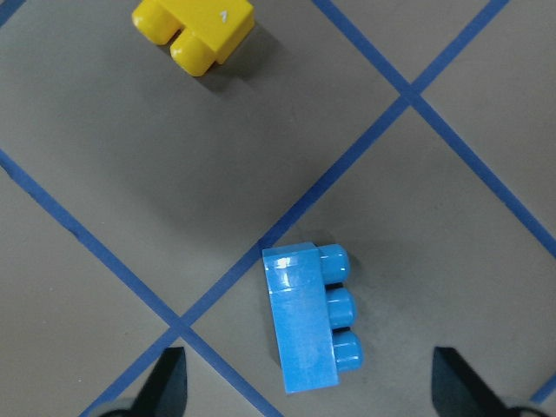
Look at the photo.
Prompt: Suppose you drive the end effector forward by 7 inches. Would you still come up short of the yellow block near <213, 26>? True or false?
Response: false

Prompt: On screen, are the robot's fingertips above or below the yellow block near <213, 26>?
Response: below

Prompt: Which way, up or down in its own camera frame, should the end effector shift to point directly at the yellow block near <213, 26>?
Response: up

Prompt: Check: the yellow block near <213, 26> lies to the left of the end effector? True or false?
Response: true

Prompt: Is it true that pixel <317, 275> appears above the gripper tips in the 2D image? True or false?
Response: true

